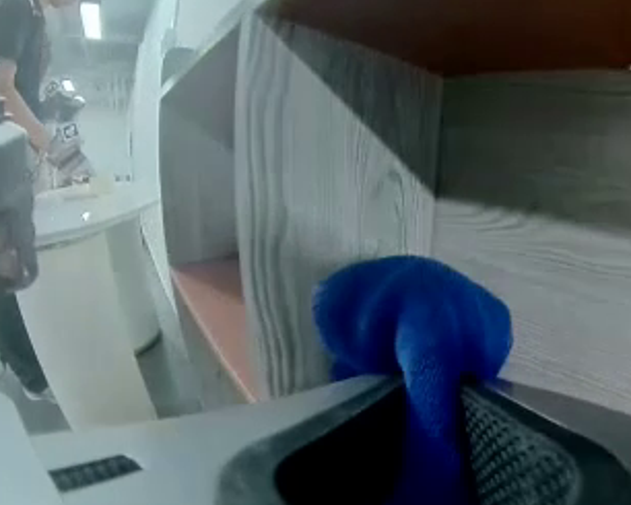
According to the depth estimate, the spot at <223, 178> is 43.8 cm from the camera.
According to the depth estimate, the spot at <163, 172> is 40.9 cm from the camera.
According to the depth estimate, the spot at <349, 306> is 11.4 cm from the camera.
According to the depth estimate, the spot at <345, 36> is 13.9 cm from the camera.
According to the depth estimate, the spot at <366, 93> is 15.5 cm from the camera.
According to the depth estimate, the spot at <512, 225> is 16.3 cm from the camera.
